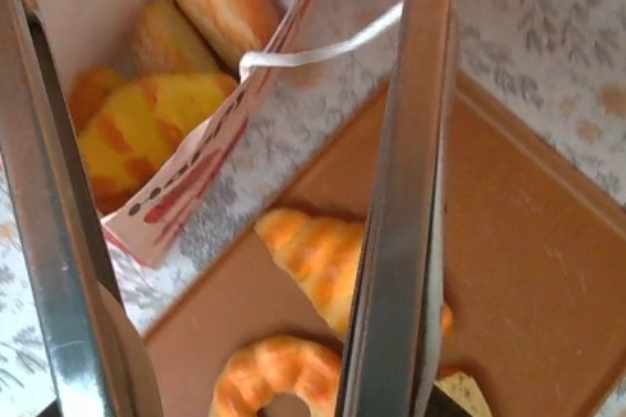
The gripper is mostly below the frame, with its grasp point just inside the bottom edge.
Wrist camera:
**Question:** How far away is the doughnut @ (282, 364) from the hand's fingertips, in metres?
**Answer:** 0.315m.

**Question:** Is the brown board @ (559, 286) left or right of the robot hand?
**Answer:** Right.

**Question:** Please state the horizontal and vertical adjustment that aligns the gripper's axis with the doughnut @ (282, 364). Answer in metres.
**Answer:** Right: 0.029m and down: 0.206m.

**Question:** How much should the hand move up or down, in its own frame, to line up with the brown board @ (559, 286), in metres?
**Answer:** Down: 0.182m.

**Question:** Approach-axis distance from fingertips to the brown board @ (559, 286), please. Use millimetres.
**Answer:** 292mm.

